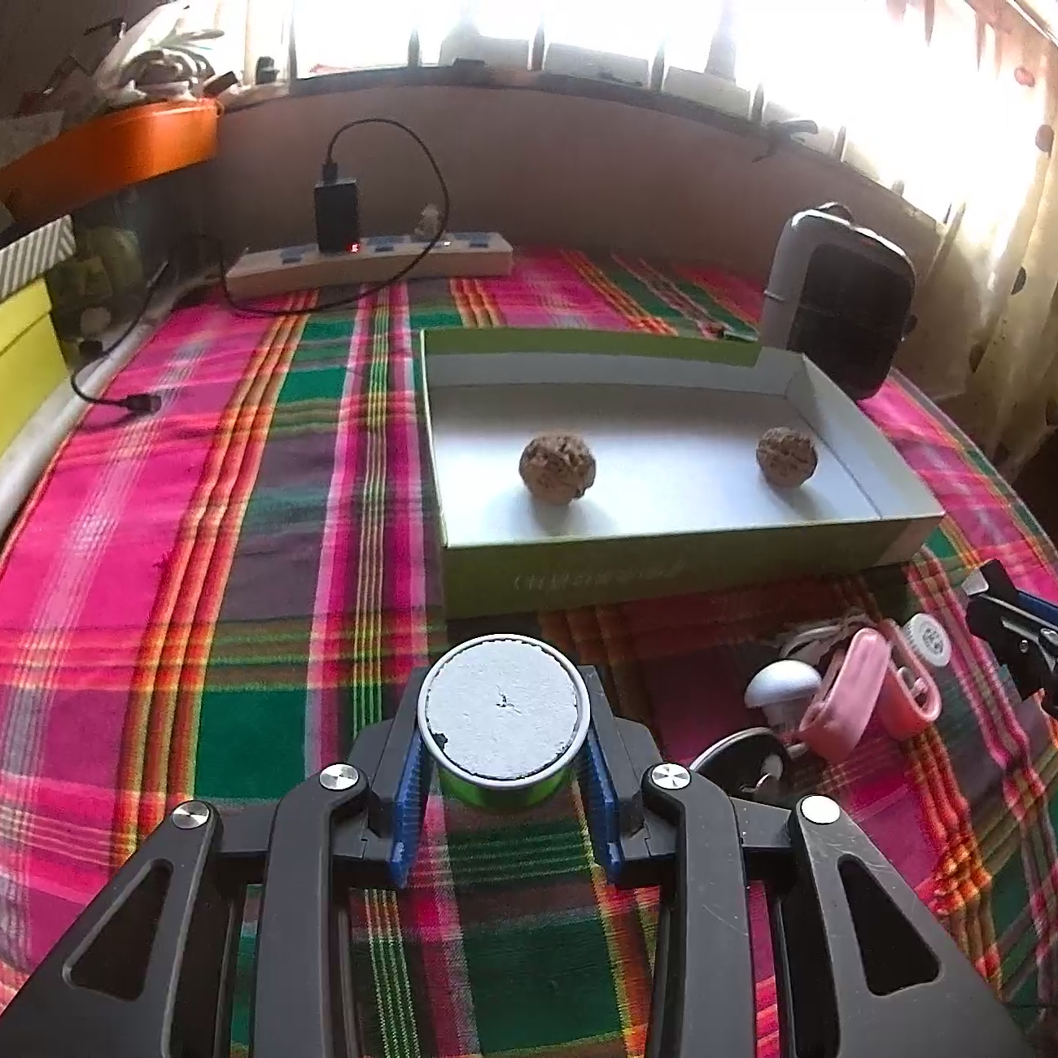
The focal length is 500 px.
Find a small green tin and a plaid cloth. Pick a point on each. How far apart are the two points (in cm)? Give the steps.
Small green tin: pixel (503, 728), depth ~ 9.3 cm
Plaid cloth: pixel (119, 570), depth ~ 16.4 cm
Gap across the image ~ 16.1 cm
Depth gap = 16.4 - 9.3 = 7.1 cm
Distance = sqrt(gap across the image**2 + depth gap**2) = sqrt(16.1**2 + 7.1**2) = 17.6 cm
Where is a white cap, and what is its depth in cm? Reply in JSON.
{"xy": [788, 679], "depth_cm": 13.2}
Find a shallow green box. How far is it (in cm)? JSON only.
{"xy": [664, 562], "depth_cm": 15.7}
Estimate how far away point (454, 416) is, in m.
0.236
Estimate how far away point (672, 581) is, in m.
0.167
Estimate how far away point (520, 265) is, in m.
0.427
